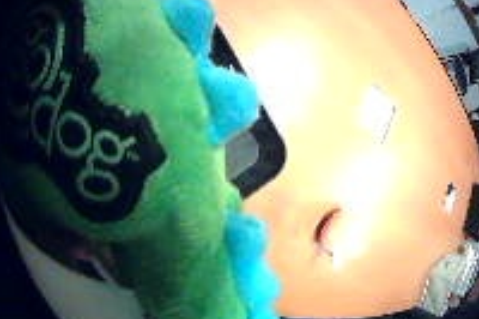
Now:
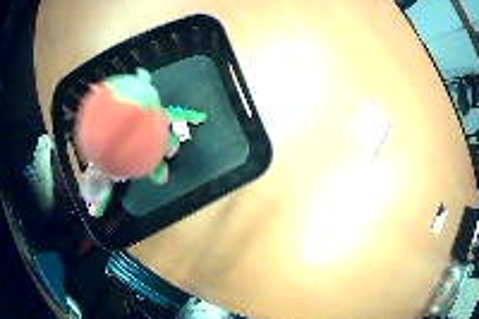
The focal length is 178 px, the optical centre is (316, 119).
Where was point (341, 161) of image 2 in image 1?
[351, 151]
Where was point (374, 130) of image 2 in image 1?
[380, 117]
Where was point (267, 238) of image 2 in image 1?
[287, 235]
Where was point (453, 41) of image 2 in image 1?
[447, 20]
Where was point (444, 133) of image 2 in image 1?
[446, 113]
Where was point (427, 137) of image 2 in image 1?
[431, 119]
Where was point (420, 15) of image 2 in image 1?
out of view
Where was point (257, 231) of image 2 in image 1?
[277, 229]
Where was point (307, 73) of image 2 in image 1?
[309, 66]
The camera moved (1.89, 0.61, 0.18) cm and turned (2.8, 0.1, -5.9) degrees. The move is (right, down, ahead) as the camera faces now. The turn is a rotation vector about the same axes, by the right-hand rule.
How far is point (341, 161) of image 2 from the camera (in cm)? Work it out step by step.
Match in image 1: (351, 151)
Lens distortion: small
Without the rotation = (351, 151) rotated by (-2.8, -0.1, 5.9) degrees = (347, 164)
Disparity in x = 347 - 341 = 6 px, too small to triangulate
Depth by eye ≈ 51.1 cm
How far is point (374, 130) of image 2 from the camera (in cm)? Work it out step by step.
Match in image 1: (380, 117)
Lens distortion: small
Without the rotation = (380, 117) rotated by (-2.8, -0.1, 5.9) degrees = (379, 132)
Disparity in x = 379 - 374 = 5 px, too small to triangulate
Depth by eye ≈ 59.8 cm
